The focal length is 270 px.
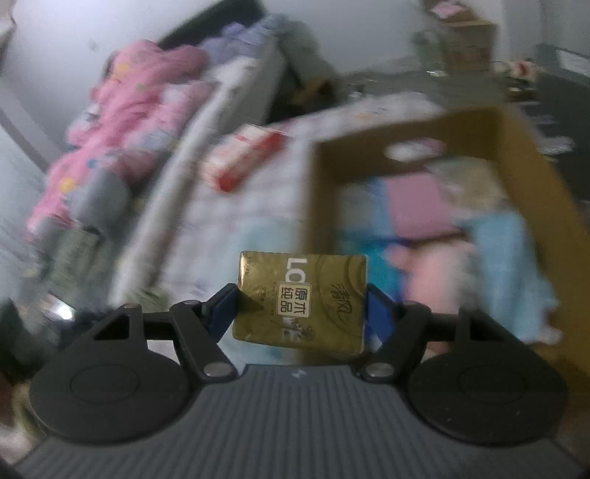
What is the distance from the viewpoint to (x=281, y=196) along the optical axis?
513 millimetres

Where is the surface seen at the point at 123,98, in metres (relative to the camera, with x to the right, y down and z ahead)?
(-0.987, -0.718, 1.180)

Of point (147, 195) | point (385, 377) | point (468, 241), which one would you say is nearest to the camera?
point (385, 377)

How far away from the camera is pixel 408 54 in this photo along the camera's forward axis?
1499 millimetres

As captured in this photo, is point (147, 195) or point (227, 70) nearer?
point (147, 195)

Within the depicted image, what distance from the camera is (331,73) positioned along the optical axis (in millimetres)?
1728

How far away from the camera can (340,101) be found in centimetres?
155.1

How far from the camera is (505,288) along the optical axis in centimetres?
21.0

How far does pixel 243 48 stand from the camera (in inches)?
48.60

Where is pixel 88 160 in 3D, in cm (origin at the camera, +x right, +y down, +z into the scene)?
(-102.2, -31.9, 101.0)

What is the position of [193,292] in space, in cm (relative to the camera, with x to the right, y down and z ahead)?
(-19.3, 11.8, 45.8)

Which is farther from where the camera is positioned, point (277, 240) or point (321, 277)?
point (277, 240)

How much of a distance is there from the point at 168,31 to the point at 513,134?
7.574 ft

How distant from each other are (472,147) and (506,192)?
0.255ft

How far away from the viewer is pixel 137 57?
1.208m

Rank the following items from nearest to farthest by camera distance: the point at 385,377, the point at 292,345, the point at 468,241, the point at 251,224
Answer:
the point at 385,377, the point at 292,345, the point at 468,241, the point at 251,224

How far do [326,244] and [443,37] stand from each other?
1.643m

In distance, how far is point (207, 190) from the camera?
63.3cm

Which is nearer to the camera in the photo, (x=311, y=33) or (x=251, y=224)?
(x=251, y=224)

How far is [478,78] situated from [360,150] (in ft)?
4.852

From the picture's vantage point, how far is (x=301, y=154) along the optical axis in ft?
1.864

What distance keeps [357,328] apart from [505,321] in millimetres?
191

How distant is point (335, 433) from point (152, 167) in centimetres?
89.1
